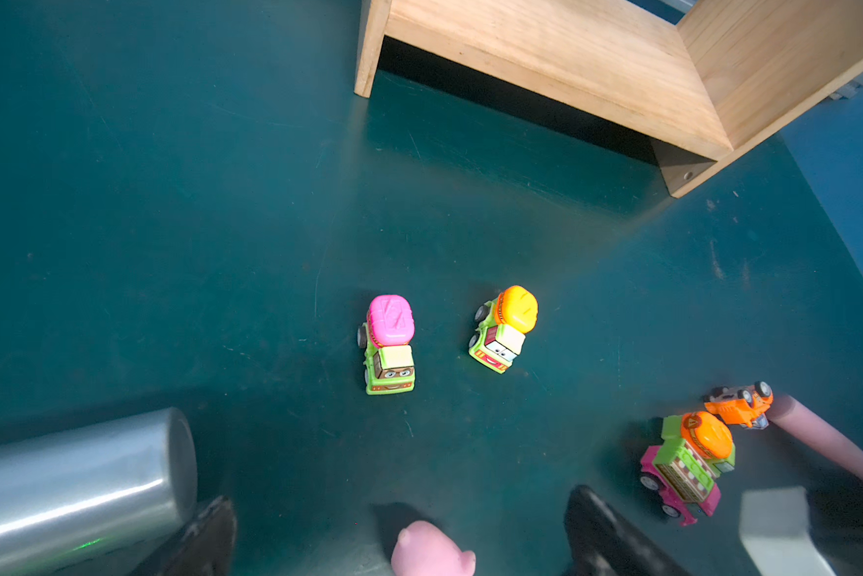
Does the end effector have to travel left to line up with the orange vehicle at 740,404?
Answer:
no
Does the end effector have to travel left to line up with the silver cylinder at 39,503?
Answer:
yes
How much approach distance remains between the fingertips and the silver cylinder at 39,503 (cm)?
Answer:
approximately 1.4 centimetres
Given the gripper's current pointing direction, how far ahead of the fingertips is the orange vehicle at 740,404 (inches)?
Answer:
approximately 5.8 inches
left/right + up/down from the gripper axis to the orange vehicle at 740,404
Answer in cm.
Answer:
28.7 centimetres to the right and 9.4 centimetres down
